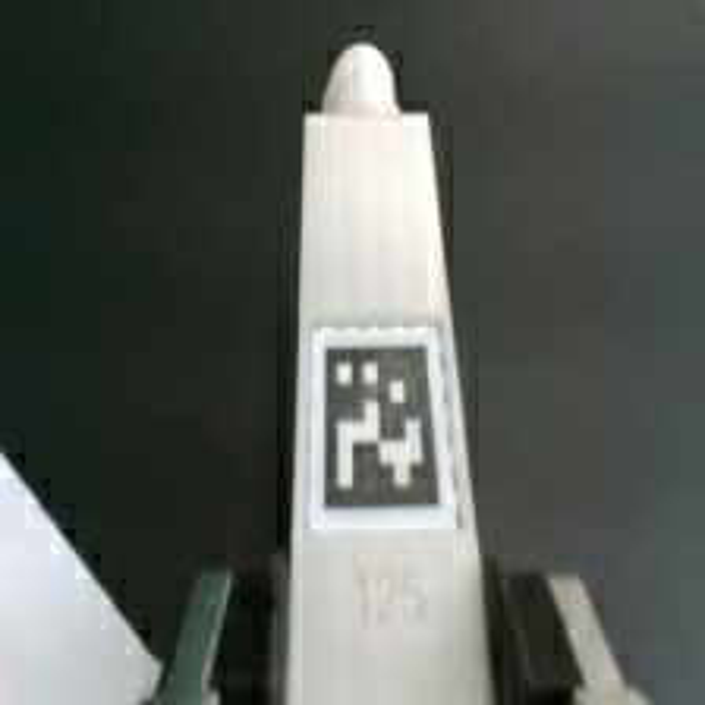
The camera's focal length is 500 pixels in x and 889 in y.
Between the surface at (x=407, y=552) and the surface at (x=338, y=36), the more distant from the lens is the surface at (x=338, y=36).
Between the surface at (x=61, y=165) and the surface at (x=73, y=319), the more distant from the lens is the surface at (x=61, y=165).
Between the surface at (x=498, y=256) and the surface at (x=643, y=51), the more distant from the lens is the surface at (x=643, y=51).
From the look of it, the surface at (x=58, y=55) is 0.179 m from the camera.
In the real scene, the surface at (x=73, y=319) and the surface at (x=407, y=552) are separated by 0.109 m, point to point.
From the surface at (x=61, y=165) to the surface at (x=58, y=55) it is 0.037 m.
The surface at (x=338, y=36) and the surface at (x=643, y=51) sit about 0.118 m from each other.
